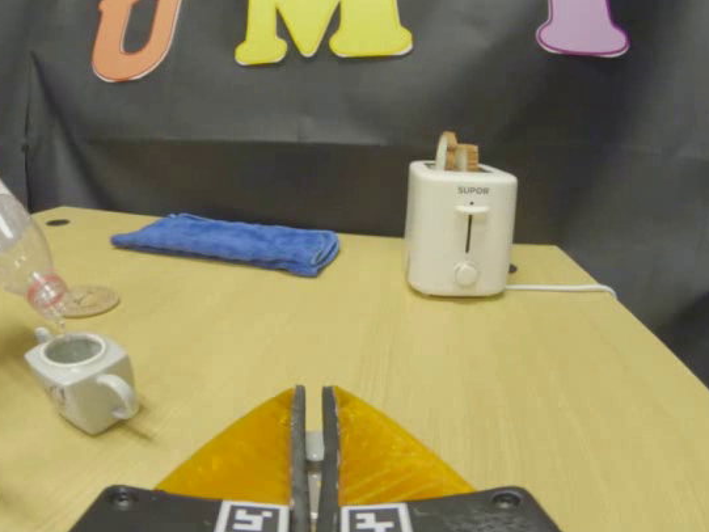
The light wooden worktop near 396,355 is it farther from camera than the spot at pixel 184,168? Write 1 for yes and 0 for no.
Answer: 0
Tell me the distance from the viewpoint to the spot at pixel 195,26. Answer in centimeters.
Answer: Its depth is about 71 centimeters.
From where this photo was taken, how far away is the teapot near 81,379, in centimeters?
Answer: 21 centimeters, roughly.
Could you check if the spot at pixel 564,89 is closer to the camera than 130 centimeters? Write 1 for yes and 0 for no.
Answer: 1
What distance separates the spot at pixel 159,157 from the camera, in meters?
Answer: Depth: 0.80 meters.
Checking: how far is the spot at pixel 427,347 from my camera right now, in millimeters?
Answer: The camera is 391 millimeters from the spot at pixel 427,347.
